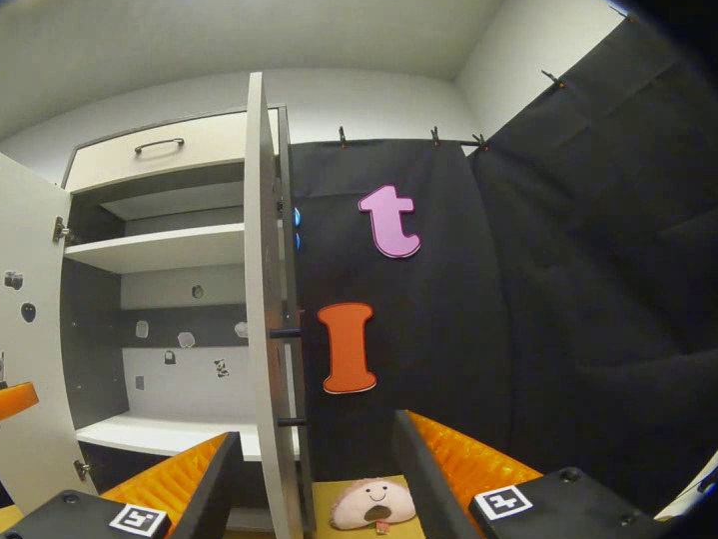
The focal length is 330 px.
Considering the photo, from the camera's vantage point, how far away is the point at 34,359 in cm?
22.0

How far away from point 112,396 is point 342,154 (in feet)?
2.465

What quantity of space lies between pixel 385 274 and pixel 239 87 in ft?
4.607

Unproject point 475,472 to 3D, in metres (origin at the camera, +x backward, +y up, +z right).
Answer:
(-0.082, -0.074, 0.043)

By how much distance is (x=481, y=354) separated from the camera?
58.6cm

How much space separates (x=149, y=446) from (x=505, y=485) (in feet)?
1.337

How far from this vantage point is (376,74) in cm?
134.6

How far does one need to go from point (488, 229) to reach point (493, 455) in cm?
62.2

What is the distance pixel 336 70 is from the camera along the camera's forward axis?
52.76 inches

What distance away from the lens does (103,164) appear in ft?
1.082

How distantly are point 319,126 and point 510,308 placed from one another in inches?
41.14

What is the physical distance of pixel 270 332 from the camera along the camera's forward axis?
18.2cm

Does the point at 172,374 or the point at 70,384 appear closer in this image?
the point at 70,384

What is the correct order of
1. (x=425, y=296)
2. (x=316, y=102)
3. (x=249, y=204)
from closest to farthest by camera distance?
1. (x=249, y=204)
2. (x=425, y=296)
3. (x=316, y=102)

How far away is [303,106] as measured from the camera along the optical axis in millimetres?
1219

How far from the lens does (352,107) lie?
123.4 cm

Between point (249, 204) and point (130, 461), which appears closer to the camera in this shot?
point (249, 204)

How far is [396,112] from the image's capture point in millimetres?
1240

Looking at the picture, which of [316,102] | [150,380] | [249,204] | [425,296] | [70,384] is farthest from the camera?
[316,102]

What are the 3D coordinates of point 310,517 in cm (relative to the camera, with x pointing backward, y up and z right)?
(-28.4, -35.0, -4.5)

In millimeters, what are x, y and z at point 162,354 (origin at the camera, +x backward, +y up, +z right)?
(-454, -162, -333)

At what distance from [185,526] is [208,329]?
1.572 ft

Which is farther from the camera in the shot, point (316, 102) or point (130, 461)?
point (316, 102)
